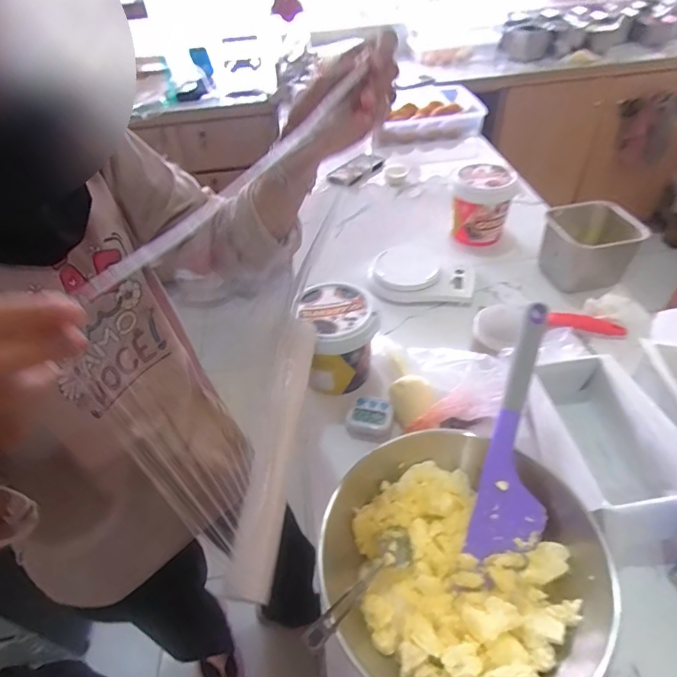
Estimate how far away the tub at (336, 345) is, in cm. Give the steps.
Edges: (338, 282), (338, 395)
Real size ≈ 16.9 cm
Size in the image = 395 - 282 = 113 px
Focal length ≈ 450 px
Distance from the camera = focal length × real size / size in the image = 450 × 16.9 / 113 = 67.3 cm
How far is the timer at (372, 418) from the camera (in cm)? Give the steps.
Edges: (345, 418), (393, 418)
Real size ≈ 6.8 cm
Size in the image = 393 - 345 = 48 px
Distance from the camera = focal length × real size / size in the image = 450 × 6.8 / 48 = 63.8 cm
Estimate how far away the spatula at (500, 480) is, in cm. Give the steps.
Edges: (545, 304), (483, 559)
Real size ≈ 28.6 cm
Size in the image = √((545 - 483)² + (559 - 304)²) = 262 px
Distance from the camera = focal length × real size / size in the image = 450 × 28.6 / 262 = 49.1 cm
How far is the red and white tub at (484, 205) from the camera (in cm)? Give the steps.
Edges: (483, 163), (483, 247)
Real size ≈ 17.3 cm
Size in the image = 247 - 163 = 84 px
Distance from the camera = focal length × real size / size in the image = 450 × 17.3 / 84 = 92.7 cm
